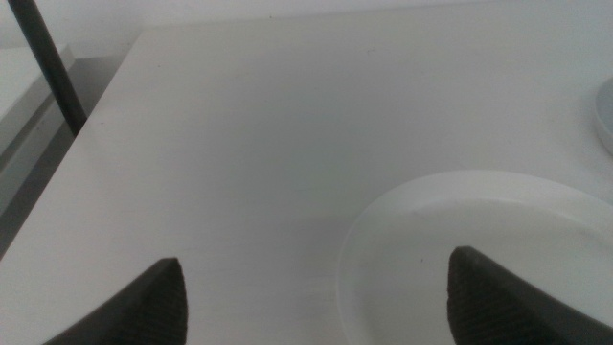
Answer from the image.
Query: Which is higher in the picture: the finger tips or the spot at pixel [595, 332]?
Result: The finger tips
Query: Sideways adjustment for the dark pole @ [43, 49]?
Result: Left 223 mm
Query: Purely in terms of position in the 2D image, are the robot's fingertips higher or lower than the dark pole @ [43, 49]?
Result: Lower
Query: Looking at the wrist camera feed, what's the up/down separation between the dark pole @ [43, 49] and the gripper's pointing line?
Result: Up 38 mm
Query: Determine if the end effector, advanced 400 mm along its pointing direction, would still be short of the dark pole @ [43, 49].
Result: No
